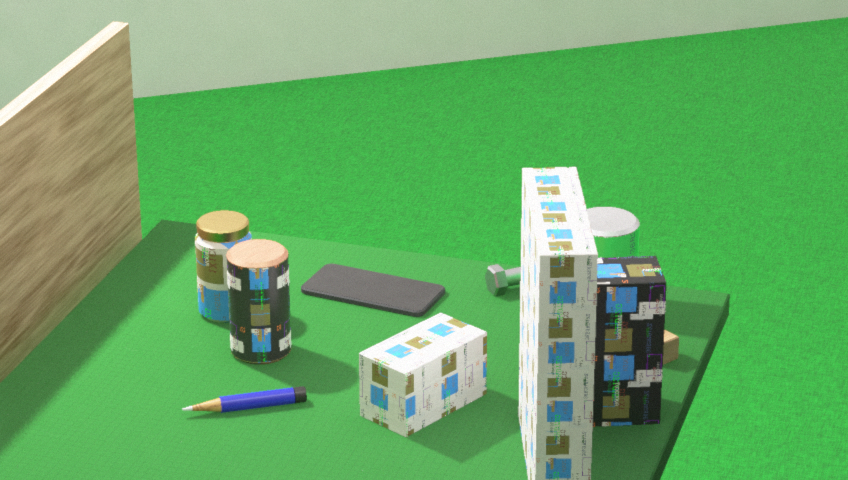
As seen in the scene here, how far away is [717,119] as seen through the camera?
15.642 feet

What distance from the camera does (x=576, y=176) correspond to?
2221 mm

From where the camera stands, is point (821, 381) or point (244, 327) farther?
point (821, 381)

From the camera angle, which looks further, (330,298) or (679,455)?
(679,455)

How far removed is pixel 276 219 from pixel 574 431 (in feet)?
7.328

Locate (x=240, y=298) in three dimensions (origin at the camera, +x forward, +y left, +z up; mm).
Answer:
(2431, 195, -62)

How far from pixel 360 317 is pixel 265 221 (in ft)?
5.812

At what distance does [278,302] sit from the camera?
2438 millimetres

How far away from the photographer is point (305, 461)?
228.0cm

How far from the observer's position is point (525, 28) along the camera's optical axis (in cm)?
509.8

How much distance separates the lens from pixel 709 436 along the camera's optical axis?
11.753ft

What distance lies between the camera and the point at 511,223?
14.121 feet

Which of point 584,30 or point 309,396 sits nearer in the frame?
point 309,396

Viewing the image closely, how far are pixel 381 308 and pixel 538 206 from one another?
0.461m

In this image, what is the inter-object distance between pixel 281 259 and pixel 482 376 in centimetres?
24.8

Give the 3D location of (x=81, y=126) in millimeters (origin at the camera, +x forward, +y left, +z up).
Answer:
(2627, 394, 130)

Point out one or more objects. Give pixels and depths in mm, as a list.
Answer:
- box [629,341]: 2300 mm

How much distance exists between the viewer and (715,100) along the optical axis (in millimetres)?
4864
